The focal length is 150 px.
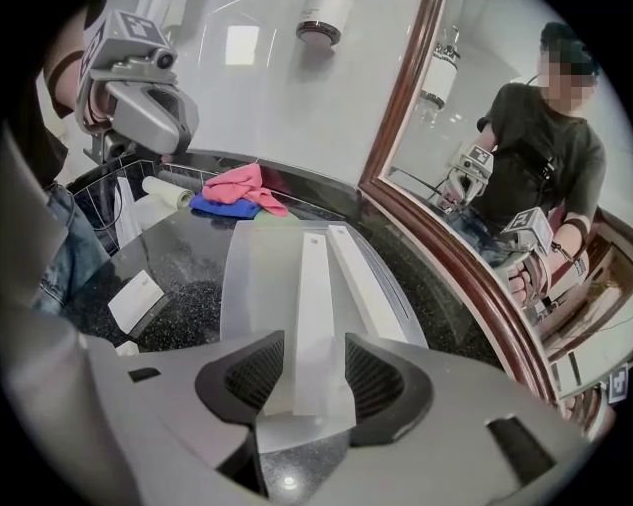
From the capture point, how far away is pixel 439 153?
0.129 metres

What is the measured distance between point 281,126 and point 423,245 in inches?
12.34

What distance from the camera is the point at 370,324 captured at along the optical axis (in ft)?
0.423

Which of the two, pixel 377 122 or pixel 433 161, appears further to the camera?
pixel 377 122

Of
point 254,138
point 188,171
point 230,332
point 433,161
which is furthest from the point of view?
point 188,171

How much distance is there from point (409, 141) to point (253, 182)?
28.3 centimetres

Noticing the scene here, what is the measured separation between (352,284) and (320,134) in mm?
254

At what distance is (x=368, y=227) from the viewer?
0.254 metres

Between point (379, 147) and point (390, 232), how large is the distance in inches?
5.26

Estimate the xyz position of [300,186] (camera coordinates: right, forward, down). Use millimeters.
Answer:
(-33, 297, -138)

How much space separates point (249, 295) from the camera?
0.448 ft

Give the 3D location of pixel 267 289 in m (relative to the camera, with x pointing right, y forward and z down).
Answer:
(-0.050, 0.148, 0.037)

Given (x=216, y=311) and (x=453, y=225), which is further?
(x=216, y=311)

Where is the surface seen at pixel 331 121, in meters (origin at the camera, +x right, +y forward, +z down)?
(0.025, 0.205, -0.220)

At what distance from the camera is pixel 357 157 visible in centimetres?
22.9

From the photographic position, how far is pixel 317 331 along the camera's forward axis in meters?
0.116

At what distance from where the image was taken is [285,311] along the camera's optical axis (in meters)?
0.139

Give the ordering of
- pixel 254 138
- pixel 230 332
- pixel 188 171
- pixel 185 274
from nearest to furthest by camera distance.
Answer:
pixel 230 332
pixel 185 274
pixel 254 138
pixel 188 171

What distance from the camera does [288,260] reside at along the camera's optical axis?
0.593 ft

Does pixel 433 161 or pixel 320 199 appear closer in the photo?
pixel 433 161

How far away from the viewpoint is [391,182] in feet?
0.657

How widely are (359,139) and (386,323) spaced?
0.267m

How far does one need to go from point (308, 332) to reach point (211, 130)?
0.496 m
